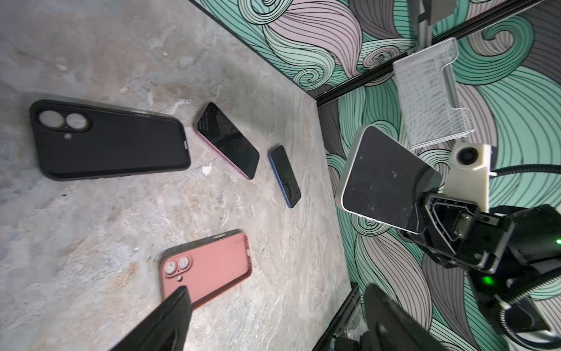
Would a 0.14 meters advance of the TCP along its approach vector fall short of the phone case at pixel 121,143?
yep
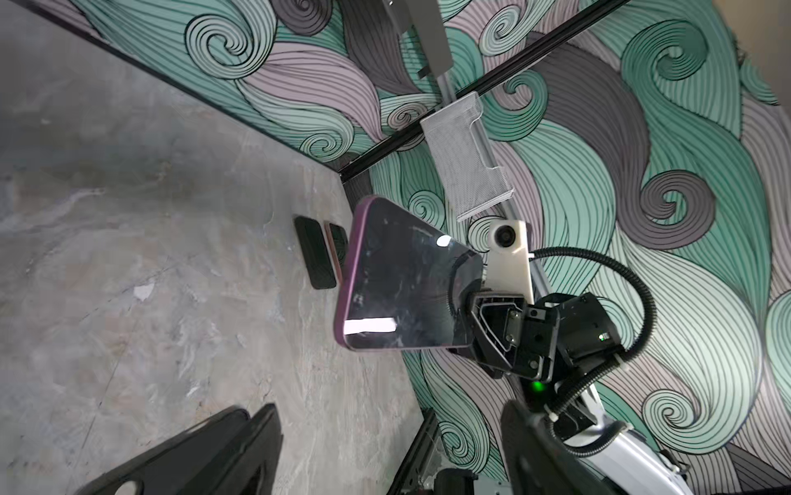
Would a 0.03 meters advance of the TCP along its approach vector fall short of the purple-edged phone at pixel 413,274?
yep
